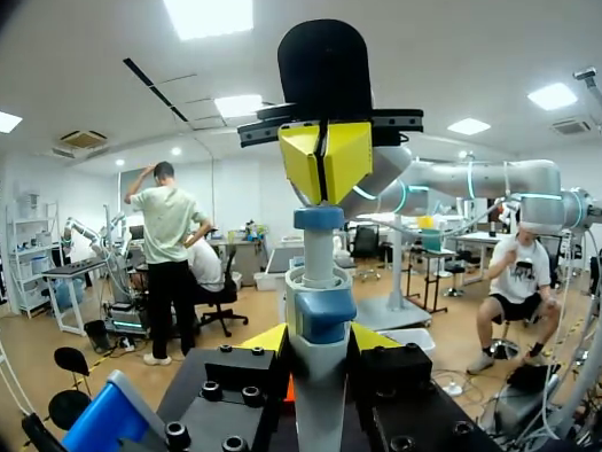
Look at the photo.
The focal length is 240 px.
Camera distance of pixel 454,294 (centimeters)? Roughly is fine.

286

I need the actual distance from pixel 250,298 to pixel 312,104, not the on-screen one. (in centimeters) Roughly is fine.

345

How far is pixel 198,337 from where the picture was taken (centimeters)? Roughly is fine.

213

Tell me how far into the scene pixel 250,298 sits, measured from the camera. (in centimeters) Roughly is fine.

334

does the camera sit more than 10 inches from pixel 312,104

no

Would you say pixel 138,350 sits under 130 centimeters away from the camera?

no

